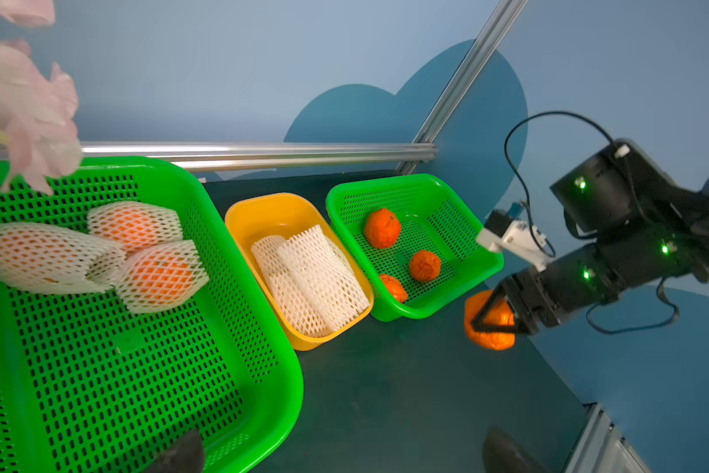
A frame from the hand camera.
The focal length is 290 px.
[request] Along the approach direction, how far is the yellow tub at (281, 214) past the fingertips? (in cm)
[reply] About 42.2 cm
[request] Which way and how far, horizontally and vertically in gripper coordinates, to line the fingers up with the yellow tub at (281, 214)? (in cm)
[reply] Left 11.0 cm, then down 7.3 cm
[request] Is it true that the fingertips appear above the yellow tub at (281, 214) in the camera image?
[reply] No
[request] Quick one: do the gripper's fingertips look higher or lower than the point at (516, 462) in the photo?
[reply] Higher
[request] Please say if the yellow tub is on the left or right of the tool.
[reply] Left
